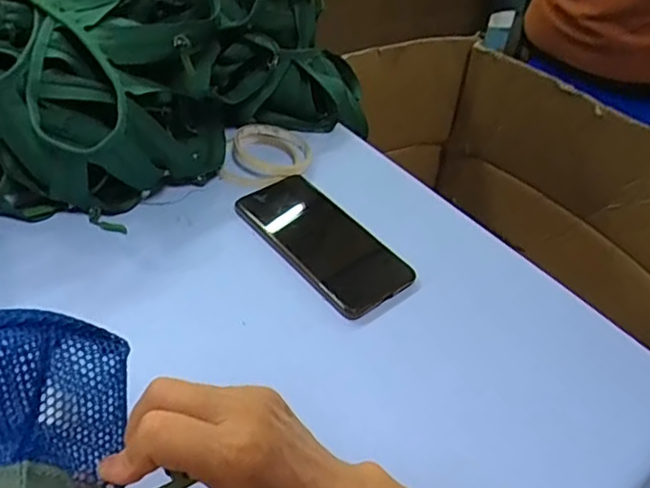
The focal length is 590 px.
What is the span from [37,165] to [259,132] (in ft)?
0.771

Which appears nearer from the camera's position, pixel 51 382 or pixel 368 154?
pixel 51 382

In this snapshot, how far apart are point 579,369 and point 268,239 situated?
313 millimetres

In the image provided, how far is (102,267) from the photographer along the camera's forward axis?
49.2 cm

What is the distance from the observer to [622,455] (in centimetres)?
56.4

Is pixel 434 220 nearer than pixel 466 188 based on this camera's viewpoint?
Yes

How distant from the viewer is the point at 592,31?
3.709 ft

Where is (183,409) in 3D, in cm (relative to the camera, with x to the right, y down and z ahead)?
(-6.3, 7.4, 26.2)

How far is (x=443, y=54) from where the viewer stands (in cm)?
102.3

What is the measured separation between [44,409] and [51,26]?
1.162ft

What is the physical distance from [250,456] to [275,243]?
0.913 feet

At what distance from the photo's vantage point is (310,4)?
66.3 cm

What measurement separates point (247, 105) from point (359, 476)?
0.440m

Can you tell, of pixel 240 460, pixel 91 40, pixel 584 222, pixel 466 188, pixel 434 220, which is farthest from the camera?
pixel 466 188

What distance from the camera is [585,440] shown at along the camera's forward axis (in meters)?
0.589

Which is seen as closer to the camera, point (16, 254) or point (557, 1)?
point (16, 254)

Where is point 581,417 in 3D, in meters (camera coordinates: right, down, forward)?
(0.253, 0.171, 0.579)

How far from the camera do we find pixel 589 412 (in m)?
0.569

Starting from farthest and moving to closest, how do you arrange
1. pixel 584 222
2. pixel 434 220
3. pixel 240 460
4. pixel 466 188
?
pixel 466 188 > pixel 584 222 > pixel 434 220 > pixel 240 460

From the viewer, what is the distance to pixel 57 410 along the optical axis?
0.866ft

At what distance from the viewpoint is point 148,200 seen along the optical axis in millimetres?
556

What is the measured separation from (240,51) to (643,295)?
0.665 m

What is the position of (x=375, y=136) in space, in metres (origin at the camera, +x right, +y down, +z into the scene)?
(0.108, -0.230, 1.260)
